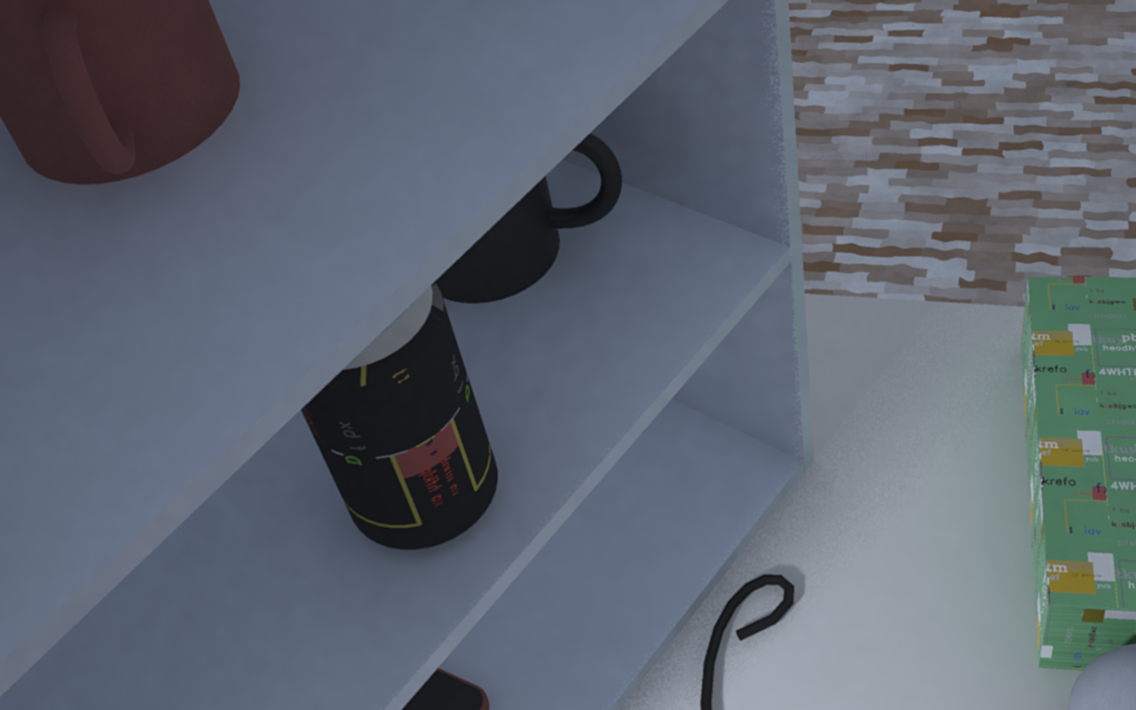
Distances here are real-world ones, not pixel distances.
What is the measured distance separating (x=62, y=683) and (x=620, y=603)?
287 millimetres

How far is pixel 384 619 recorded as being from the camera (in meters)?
0.55

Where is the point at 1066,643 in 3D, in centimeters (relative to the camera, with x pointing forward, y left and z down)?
(66.1, -23.4, 13.6)

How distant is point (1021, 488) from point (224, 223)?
467mm

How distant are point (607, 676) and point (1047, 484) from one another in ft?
0.77

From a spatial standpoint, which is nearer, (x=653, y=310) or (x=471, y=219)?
(x=471, y=219)

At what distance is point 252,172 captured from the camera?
491mm

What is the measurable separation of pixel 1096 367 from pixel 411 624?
39.0cm

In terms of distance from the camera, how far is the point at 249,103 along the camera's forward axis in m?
0.52

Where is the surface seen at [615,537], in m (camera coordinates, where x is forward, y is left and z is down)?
(0.761, -0.026, 0.099)

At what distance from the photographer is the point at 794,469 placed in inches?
30.40

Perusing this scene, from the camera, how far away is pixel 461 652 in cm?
72.8

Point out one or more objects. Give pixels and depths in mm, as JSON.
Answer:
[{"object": "mug", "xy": [134, 75], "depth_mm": 476}]

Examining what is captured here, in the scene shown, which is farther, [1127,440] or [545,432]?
[1127,440]

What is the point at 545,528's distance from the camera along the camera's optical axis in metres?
0.57

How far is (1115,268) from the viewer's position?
2.08 metres

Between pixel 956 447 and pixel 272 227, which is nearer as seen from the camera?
pixel 272 227

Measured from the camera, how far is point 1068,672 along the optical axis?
2.222ft
